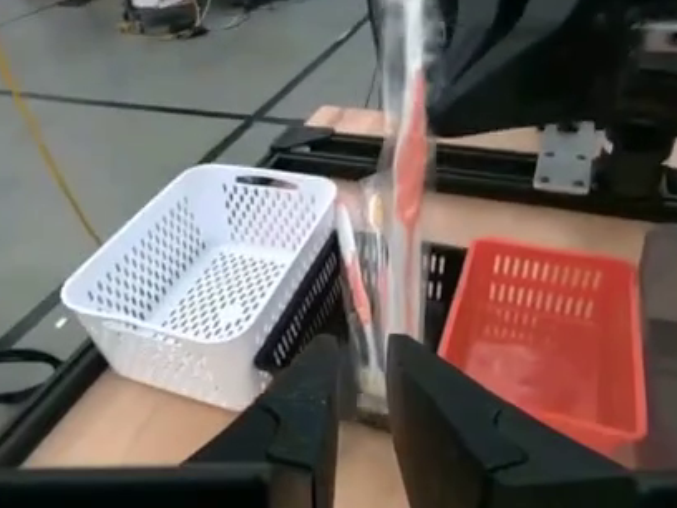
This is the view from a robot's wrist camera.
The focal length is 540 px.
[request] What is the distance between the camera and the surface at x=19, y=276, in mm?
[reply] 1922 mm from the camera.
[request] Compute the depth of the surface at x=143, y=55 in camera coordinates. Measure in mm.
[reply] Its depth is about 3818 mm.
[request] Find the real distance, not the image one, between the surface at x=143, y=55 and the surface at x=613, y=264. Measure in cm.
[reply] My estimate is 405.6 cm.
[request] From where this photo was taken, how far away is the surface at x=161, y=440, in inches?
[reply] 14.2 in.
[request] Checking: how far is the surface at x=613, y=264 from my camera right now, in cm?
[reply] Approximately 38.7 cm.
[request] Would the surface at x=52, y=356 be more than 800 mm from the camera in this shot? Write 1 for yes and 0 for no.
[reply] 1
